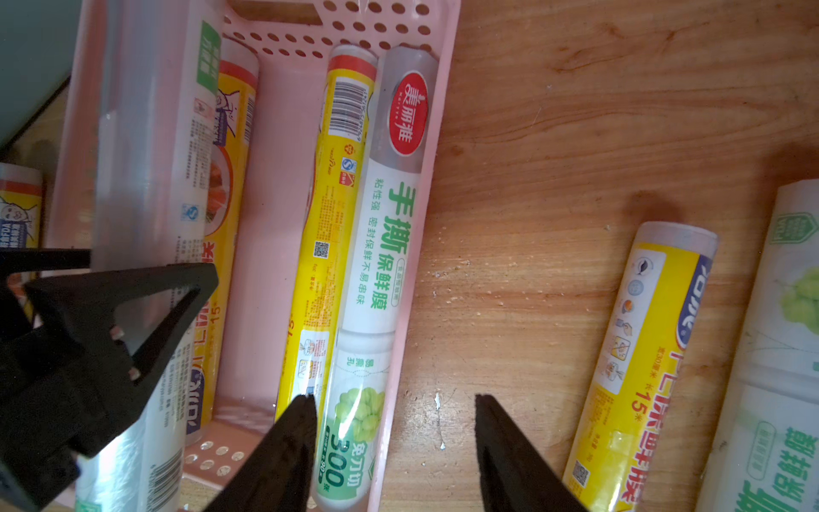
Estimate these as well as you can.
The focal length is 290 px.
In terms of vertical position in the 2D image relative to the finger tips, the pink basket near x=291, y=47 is further up.
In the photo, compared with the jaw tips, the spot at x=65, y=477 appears lower.
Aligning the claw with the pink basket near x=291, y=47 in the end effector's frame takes 8.9 cm left and 12.1 cm up.
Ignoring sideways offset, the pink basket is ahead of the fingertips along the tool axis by 20.7 cm.
